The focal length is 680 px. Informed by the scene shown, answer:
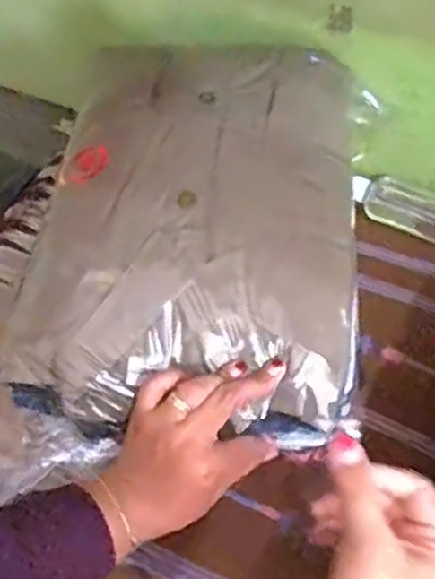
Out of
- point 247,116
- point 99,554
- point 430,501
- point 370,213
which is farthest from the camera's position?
point 370,213

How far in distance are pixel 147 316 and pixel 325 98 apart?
10.28 inches

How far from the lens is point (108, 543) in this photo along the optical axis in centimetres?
46.2

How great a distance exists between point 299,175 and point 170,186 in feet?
0.331

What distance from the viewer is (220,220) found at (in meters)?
0.508

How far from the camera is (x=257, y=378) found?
48.1 centimetres

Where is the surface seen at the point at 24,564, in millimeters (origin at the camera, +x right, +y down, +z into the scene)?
(-128, 182, 455)

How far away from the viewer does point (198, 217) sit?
51.3cm

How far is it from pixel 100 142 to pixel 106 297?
0.513 ft

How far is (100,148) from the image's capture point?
572 millimetres

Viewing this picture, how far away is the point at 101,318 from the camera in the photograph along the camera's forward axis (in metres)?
0.497

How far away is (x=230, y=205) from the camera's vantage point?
51.2 centimetres

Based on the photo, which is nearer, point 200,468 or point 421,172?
point 200,468

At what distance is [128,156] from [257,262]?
0.148m

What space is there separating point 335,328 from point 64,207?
24.0 cm

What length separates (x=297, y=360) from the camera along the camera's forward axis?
0.482m

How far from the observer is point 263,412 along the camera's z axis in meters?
0.478

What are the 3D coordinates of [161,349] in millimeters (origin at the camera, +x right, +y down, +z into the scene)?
(-40, 43, 489)

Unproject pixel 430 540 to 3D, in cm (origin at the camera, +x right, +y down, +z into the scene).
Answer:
(11.2, 13.1, 36.3)

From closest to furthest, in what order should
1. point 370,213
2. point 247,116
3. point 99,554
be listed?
point 99,554 < point 247,116 < point 370,213

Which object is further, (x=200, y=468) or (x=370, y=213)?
(x=370, y=213)

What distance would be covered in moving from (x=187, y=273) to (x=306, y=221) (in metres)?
0.101

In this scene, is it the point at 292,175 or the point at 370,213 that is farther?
the point at 370,213
